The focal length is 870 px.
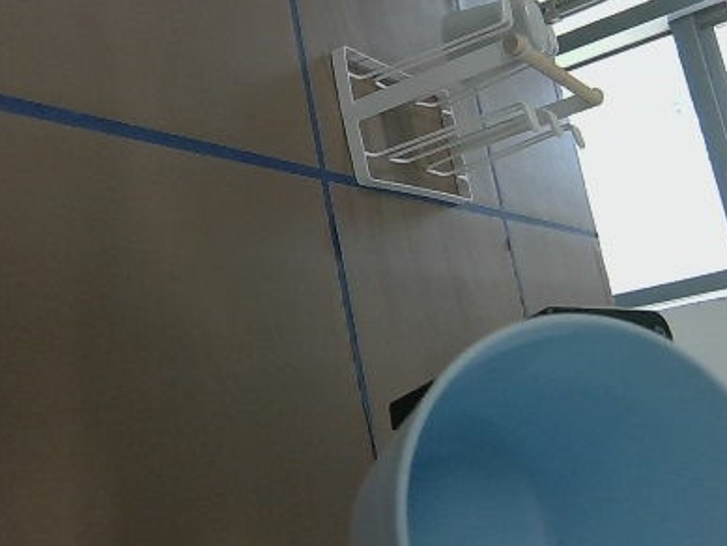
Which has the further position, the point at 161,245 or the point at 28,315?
the point at 161,245

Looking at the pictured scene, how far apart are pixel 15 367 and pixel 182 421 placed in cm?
12.2

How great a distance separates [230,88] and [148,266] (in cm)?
18.2

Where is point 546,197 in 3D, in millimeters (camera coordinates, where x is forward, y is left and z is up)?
(1255, -261, 109)

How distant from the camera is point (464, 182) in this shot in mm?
992

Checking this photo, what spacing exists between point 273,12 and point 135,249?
29.7cm

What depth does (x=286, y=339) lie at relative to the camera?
0.639 meters

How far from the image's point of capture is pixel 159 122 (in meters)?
0.572

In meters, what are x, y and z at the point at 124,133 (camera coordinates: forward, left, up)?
(0.541, 0.152, 0.088)

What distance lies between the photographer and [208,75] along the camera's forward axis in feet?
2.069

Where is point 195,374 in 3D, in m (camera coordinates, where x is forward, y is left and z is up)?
(0.548, 0.106, -0.064)

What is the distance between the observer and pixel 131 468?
1.595 feet

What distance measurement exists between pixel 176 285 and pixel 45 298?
104 mm

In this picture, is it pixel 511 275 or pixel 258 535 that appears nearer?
pixel 258 535

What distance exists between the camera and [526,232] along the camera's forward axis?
1139 mm

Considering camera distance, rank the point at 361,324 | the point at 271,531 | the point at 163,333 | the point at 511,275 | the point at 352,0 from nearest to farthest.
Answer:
1. the point at 163,333
2. the point at 271,531
3. the point at 361,324
4. the point at 352,0
5. the point at 511,275

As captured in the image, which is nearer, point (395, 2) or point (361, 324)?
point (361, 324)

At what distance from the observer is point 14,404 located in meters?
0.430

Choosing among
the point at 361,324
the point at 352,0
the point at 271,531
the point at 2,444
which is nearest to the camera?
the point at 2,444

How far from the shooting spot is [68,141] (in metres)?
0.499

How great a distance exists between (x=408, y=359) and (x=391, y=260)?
3.61 inches

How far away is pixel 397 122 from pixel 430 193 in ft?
0.264

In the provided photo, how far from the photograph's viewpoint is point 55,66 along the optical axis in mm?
502
